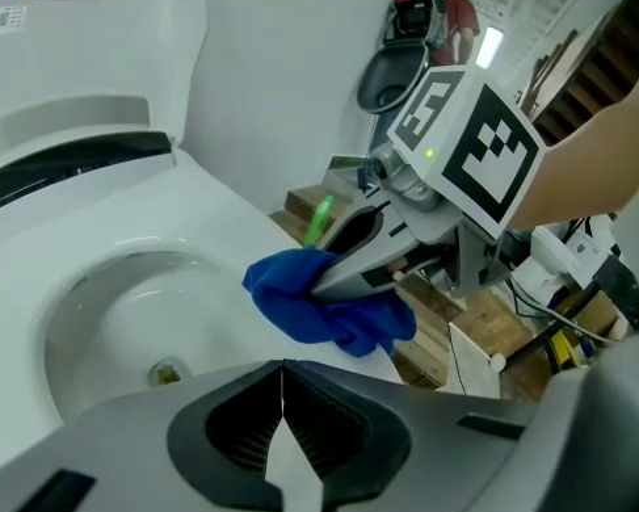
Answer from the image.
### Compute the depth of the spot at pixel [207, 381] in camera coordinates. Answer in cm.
6.6

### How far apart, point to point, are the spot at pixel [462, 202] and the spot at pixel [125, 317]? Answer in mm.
419

